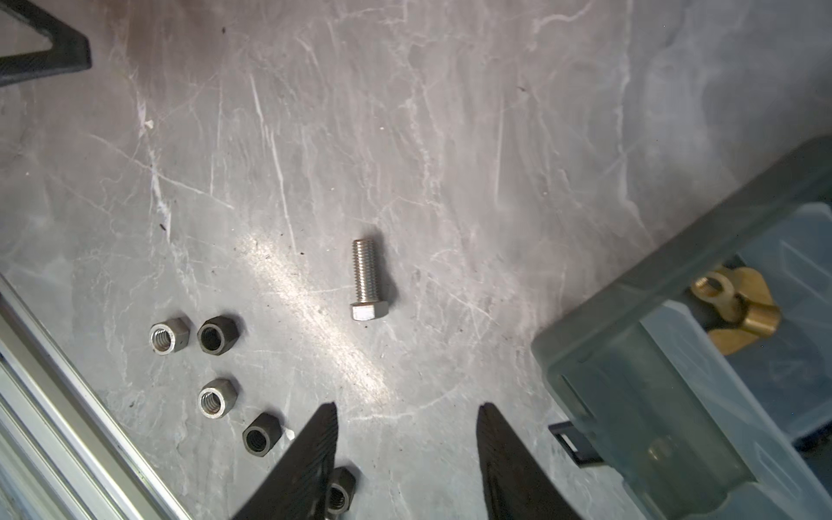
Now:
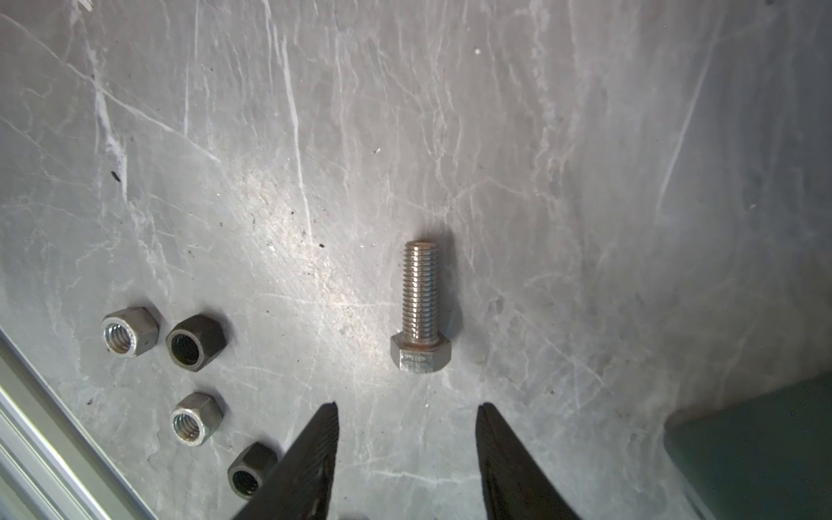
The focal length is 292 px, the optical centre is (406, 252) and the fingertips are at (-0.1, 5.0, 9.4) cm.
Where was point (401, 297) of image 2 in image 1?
[354, 277]
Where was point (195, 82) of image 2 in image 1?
[217, 162]
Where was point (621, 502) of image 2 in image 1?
[522, 405]
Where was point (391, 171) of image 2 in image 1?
[341, 200]
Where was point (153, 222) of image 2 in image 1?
[188, 254]
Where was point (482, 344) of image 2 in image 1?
[411, 304]
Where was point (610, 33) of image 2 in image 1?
[449, 112]
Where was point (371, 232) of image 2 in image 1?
[333, 240]
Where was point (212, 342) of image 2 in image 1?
[231, 331]
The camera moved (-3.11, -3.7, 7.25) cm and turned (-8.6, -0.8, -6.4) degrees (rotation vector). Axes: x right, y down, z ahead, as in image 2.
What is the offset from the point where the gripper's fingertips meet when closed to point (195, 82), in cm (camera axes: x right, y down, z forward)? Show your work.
Same point in image 1: (217, 162)
Lens distortion: small
Corrected for the turn = (217, 162) rotated by (8.6, 0.8, 6.4) degrees = (225, 90)
Disparity in x = 225 - 195 = 30 px
Pixels from centre = 225 - 406 = -181 px
Depth = (focal length · move right - pixels from centre · move ahead) / disparity = (292 · (-3.11) - (-181) · 7.25) / 30 = (-908.12 - (-1312.25)) / 30 = 404.13 / 30 = 13.5 cm
Right of the camera ≈ -9.8 cm
Down from the camera ≈ -7.4 cm
From the fingertips = (right, down, depth) - fingertips = (-9.8, -7.4, 13.5) - (-0.1, 5.0, 9.4) = (-9.7, -12.4, 4.1) cm
Between the fingers? no
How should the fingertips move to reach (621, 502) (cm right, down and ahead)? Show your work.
Same point in image 1: (522, 405)
Lens distortion: small
Corrected for the turn = (522, 405) rotated by (8.6, 0.8, 6.4) degrees = (505, 365)
Disparity in y = 365 - 502 = -137 px
Pixels from centre = 365 - 252 = 113 px
Depth = (focal length · move down - pixels from centre · move ahead) / disparity = (292 · (-3.7) - 113 · 7.25) / (-137) = (-1080.4 - 819.25) / (-137) = -1899.65 / (-137) = 13.9 cm
Right of the camera ≈ 10.3 cm
Down from the camera ≈ 11.2 cm
From the fingertips = (right, down, depth) - fingertips = (10.3, 11.2, 13.9) - (-0.1, 5.0, 9.4) = (10.4, 6.2, 4.5) cm
Between the fingers? no
